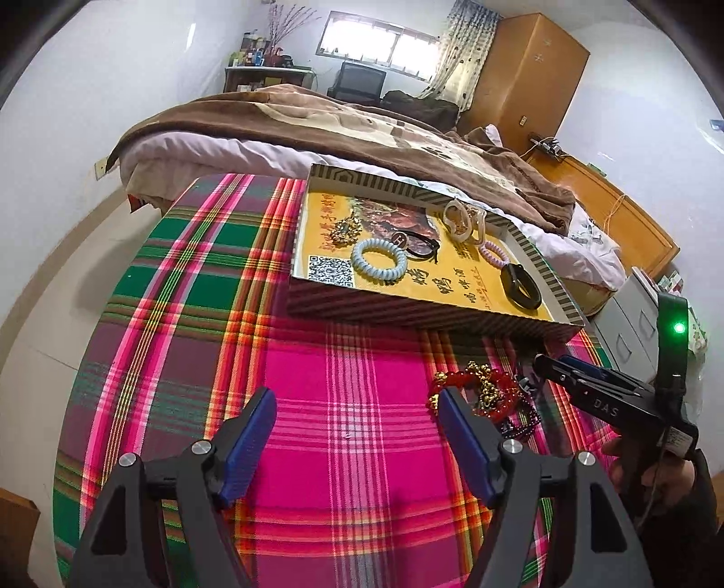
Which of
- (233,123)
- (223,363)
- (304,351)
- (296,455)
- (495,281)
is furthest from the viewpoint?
(233,123)

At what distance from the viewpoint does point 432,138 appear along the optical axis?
1326mm

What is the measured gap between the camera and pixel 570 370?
0.181 metres

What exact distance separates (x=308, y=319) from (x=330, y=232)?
4.47 inches

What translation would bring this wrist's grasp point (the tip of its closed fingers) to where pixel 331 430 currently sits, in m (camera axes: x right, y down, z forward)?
(-0.015, 0.030, 0.018)

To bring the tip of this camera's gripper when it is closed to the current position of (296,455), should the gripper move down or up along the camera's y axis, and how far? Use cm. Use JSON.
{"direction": "down", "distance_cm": 3.9}

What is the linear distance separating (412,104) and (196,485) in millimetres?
2636

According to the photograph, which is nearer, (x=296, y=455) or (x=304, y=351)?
(x=296, y=455)

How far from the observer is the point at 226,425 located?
0.084m

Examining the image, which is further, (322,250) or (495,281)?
(495,281)

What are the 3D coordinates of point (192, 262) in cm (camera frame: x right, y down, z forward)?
(-13.9, -4.6, 20.1)

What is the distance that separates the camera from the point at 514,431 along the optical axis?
174 mm

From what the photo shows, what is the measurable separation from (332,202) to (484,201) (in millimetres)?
607

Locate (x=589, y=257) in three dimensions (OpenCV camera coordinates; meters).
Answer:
(0.889, -0.230, 0.779)

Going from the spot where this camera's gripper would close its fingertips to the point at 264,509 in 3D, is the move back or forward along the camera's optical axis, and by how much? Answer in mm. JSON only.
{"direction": "back", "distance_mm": 22}

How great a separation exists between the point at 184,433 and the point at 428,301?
0.576 feet

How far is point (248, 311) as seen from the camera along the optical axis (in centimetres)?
18.5

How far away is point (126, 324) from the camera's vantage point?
0.146m

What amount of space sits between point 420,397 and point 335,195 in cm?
27.0

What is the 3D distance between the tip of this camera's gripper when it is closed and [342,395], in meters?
0.039

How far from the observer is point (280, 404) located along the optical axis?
151 millimetres

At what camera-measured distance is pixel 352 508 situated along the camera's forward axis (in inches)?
4.78

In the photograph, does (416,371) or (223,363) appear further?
(416,371)

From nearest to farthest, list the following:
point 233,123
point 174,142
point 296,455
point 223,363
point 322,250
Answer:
point 296,455
point 223,363
point 322,250
point 174,142
point 233,123

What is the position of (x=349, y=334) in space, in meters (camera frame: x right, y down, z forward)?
(-0.007, 0.013, 0.199)

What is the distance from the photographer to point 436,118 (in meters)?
1.908

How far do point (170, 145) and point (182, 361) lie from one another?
609mm
